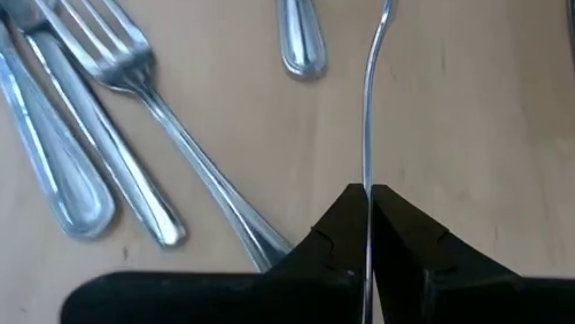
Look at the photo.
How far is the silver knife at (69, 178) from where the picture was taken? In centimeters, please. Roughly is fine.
It's about 14 cm away.

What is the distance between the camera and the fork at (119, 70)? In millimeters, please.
I'd say 156 mm.

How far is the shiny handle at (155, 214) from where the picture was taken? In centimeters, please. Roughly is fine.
It's about 14 cm away.

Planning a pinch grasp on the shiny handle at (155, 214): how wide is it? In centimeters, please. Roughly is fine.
1 cm wide.

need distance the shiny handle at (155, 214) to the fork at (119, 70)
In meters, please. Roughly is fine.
Somewhere around 0.06 m.

